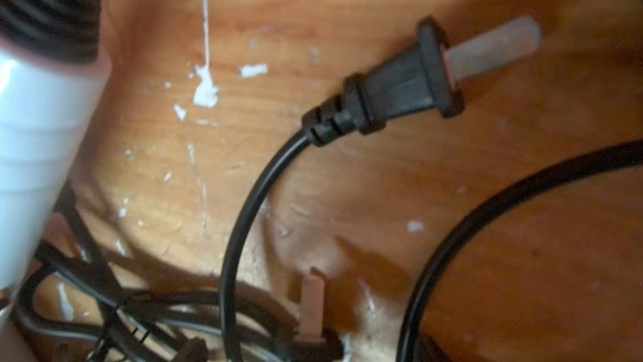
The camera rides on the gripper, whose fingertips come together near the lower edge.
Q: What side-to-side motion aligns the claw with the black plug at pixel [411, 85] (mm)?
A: Right: 24 mm.
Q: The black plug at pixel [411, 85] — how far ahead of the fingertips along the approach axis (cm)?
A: 1.6 cm.
